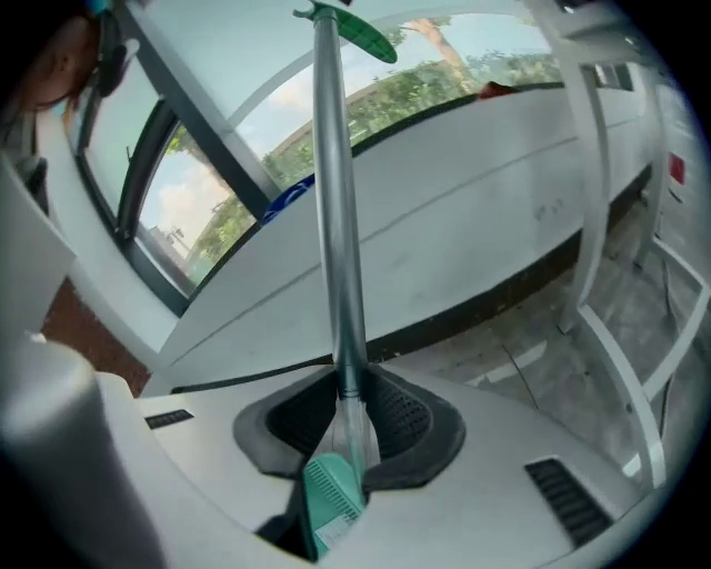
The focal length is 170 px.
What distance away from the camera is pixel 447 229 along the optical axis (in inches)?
8.68

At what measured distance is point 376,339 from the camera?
343 millimetres

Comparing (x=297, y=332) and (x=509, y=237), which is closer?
(x=509, y=237)

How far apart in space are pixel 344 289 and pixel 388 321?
25.2cm

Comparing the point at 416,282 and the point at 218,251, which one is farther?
the point at 218,251

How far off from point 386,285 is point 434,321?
136 mm

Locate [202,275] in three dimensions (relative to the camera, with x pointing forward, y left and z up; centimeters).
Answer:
(70.5, 79.3, 3.2)

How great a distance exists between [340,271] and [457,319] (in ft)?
1.05

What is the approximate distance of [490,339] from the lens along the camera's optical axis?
27.3 centimetres

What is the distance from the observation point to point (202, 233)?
57.8 centimetres

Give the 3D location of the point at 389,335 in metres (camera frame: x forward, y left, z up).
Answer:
(0.334, -0.072, -0.111)

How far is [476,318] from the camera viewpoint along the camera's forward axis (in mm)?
304

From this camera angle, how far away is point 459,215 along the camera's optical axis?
211mm

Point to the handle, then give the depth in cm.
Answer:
(339, 223), 8.1 cm

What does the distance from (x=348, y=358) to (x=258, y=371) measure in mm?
550

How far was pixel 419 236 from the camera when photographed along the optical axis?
22.9 centimetres

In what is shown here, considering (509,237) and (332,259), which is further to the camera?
(509,237)

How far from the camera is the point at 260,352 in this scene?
40.3 centimetres

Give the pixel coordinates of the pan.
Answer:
(331, 501)
